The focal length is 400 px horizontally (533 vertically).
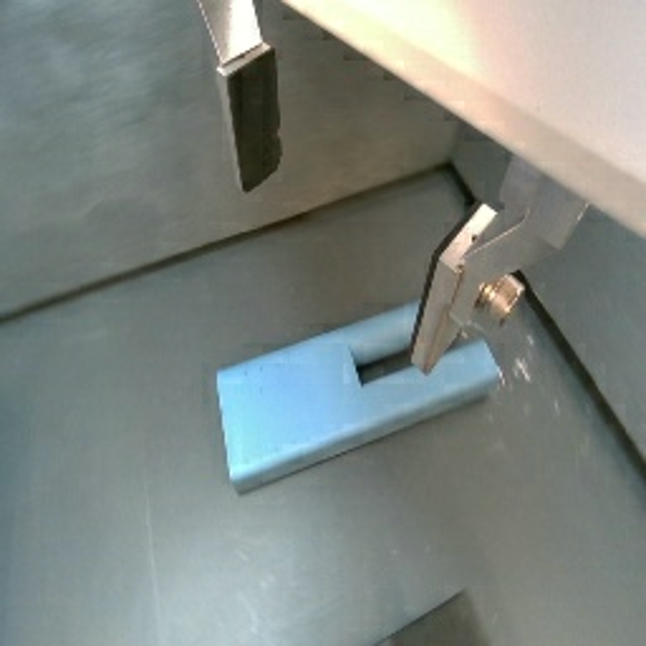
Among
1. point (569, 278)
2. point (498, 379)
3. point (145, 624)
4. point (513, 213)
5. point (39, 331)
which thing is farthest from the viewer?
point (39, 331)

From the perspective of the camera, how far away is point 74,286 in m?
0.264

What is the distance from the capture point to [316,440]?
0.661 feet

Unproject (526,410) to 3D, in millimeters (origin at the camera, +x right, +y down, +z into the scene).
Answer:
(122, 38, 226)

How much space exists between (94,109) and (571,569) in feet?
1.091

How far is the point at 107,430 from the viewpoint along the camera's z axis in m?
0.228

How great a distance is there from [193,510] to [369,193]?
206mm

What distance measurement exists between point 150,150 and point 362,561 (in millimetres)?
229

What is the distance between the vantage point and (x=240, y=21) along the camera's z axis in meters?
0.130

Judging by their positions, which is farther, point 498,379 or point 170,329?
point 170,329

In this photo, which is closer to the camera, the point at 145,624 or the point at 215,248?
the point at 145,624

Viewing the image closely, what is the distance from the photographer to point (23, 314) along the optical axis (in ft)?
0.864

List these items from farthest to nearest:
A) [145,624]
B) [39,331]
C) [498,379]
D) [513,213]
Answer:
[39,331], [498,379], [145,624], [513,213]

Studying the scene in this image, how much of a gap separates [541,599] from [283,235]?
0.221 meters

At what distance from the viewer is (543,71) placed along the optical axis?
2.47 inches

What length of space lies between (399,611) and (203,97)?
10.05 inches

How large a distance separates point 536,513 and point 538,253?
151 mm

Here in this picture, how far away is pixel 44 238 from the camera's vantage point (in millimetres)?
255

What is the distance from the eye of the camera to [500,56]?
6.7 centimetres

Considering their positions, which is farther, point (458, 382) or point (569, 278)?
point (569, 278)

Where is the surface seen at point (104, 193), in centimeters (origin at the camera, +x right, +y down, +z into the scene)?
(-13.9, -6.4, 25.8)

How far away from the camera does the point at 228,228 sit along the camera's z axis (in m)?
0.279

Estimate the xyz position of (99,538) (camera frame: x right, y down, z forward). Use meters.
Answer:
(-0.112, 0.084, 0.202)
